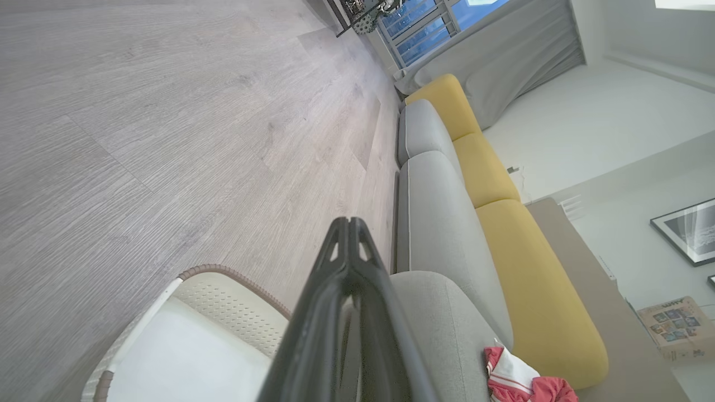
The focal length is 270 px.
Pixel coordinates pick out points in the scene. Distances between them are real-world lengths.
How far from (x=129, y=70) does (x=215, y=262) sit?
0.45 metres

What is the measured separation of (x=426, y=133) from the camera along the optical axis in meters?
2.02

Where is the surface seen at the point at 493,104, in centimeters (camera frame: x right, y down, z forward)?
(170.7, -108.8, 335.7)

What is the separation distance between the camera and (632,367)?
111.2cm

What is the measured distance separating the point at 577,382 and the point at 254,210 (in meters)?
1.46

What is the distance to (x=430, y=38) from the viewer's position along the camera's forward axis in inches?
136.24

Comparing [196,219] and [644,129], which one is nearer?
[196,219]

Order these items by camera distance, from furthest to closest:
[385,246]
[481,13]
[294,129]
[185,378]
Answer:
[481,13] > [385,246] > [294,129] > [185,378]

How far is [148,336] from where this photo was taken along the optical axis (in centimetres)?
36.5

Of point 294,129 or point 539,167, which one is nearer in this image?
point 294,129

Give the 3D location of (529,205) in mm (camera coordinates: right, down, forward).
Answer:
(1386, 111, 2158)

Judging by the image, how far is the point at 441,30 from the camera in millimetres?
3407

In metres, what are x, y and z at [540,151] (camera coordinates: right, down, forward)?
(1.744, -0.380, 2.542)

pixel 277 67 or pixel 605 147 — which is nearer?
pixel 277 67

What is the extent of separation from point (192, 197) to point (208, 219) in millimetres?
55

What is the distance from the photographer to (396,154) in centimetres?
214.5

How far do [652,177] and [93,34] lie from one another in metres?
3.11

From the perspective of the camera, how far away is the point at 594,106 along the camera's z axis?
2599 mm

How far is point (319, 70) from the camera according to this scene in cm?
148.9

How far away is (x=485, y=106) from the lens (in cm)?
336.9

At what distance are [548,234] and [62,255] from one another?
232.8 centimetres

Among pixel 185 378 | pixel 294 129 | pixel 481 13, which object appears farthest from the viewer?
pixel 481 13

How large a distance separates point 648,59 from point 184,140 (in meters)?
4.19
